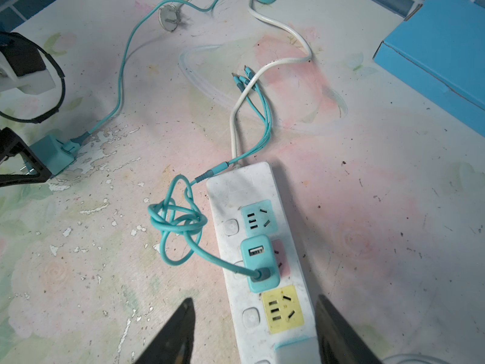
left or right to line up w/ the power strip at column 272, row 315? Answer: right
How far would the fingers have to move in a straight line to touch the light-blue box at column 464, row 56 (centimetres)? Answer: 37.8 cm
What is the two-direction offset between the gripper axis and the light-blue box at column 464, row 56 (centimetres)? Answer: 26.8 cm to the right / 11.3 cm up
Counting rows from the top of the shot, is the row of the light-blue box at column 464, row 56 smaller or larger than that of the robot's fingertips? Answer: smaller
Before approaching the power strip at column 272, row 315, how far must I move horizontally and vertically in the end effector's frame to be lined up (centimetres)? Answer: 2.0 cm to the right / 10.3 cm down
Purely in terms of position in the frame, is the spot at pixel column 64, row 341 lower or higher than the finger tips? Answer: lower
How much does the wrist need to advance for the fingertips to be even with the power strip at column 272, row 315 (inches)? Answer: 2.5 in
